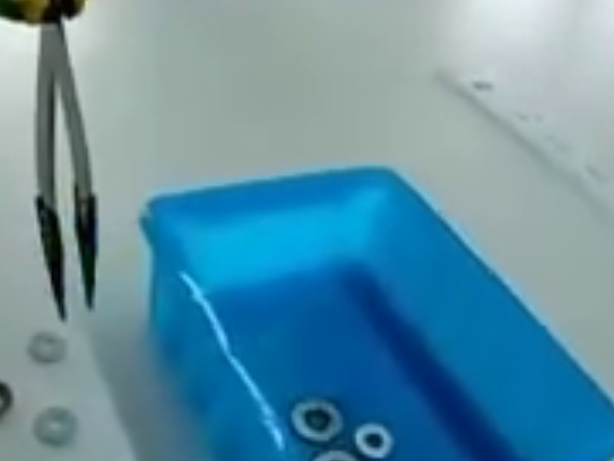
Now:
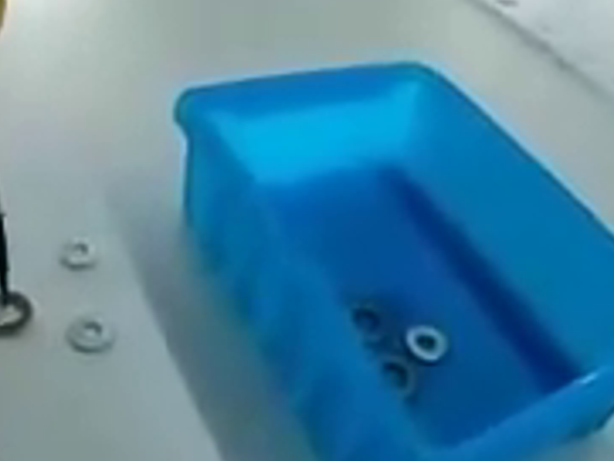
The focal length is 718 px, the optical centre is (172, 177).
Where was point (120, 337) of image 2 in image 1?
[83, 429]
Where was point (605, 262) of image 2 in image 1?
[549, 368]
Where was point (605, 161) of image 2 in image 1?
[569, 251]
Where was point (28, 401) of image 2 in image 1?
out of view
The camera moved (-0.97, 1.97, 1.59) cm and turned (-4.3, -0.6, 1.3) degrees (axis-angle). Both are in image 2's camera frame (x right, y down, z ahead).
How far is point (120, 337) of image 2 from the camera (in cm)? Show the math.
In image 1: (83, 429)
Lens distortion: too large to triangulate
Estimated depth ≈ 23.7 cm
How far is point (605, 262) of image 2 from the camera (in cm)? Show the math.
In image 1: (549, 368)
Lens distortion: too large to triangulate
Estimated depth ≈ 21.5 cm
